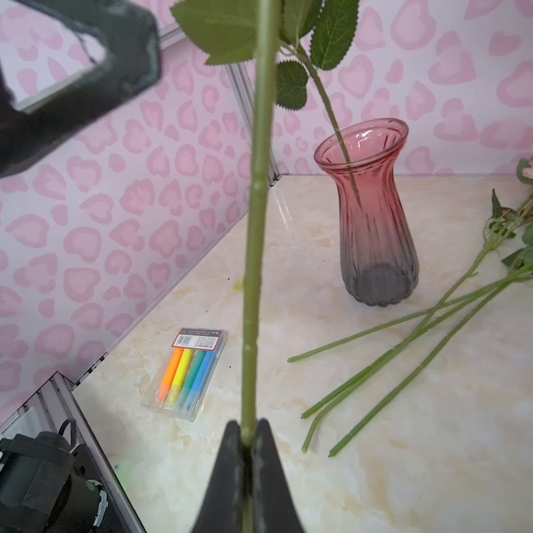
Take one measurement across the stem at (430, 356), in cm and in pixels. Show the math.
True span ≈ 28.8 cm
Opposite edges: (330, 456), (504, 283)
Apparent span = √((504 - 330)² + (456 - 283)²) = 245 px
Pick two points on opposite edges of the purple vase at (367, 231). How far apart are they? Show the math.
True span ≈ 22.4 cm
Opposite edges: (359, 123), (373, 305)
Apparent span = √((373 - 359)² + (305 - 123)²) = 183 px
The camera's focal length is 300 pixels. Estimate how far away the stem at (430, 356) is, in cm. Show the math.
Depth = focal length × true span / apparent span = 300 × 28.8 / 245 = 35.3 cm
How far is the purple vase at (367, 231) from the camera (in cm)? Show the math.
Depth = focal length × true span / apparent span = 300 × 22.4 / 183 = 36.7 cm
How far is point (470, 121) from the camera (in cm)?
52.2
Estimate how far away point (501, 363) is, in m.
0.321
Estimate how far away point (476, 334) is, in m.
0.351
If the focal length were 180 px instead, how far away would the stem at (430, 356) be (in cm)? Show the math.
Depth = focal length × true span / apparent span = 180 × 28.8 / 245 = 21.2 cm
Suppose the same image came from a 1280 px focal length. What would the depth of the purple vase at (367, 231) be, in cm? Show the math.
Depth = focal length × true span / apparent span = 1280 × 22.4 / 183 = 156.7 cm
